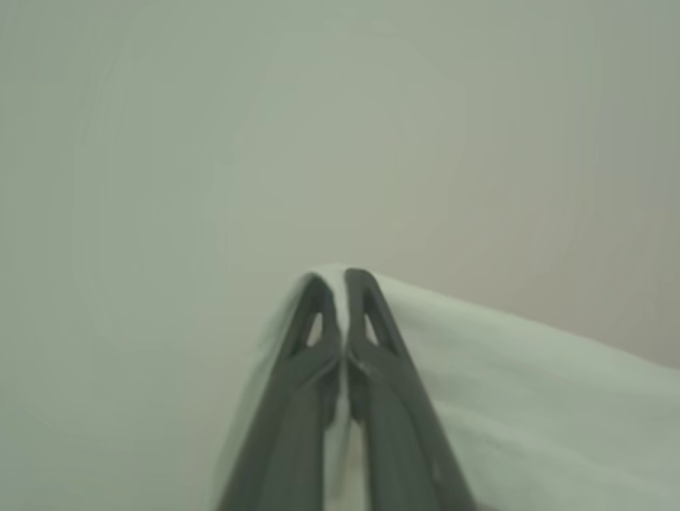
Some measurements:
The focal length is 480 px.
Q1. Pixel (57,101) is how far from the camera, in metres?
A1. Approximately 0.256m

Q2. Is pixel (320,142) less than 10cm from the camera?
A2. No

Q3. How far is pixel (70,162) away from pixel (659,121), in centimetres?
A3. Approximately 40.2cm

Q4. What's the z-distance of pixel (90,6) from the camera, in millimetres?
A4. Approximately 273mm

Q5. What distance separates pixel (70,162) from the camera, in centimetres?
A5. Approximately 24.5cm

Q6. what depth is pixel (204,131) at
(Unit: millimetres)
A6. Approximately 274mm

